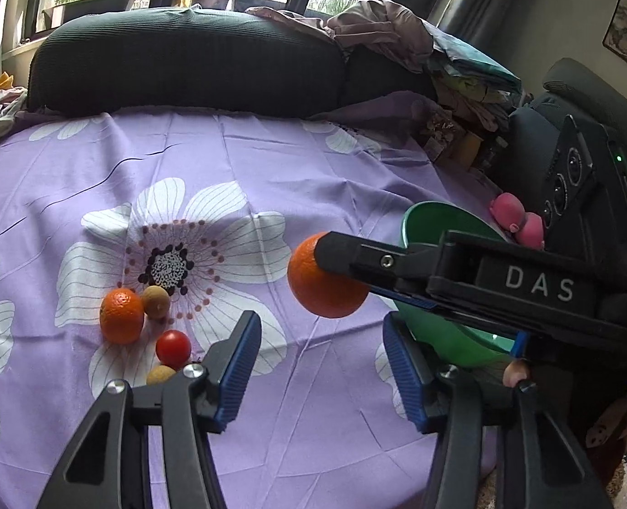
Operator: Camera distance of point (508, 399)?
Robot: about 2.5 in
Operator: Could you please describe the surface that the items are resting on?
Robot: A purple sheet with white flowers
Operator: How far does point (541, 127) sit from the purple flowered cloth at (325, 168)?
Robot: about 32.6 in
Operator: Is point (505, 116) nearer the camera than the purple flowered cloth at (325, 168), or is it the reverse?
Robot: the purple flowered cloth at (325, 168)
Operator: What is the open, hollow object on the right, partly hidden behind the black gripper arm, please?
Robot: A green bowl or basin
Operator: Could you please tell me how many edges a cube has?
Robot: Twelve edges
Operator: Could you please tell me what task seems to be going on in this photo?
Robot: Picking up and moving round fruit
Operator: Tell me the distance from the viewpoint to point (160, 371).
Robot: about 6.4 in
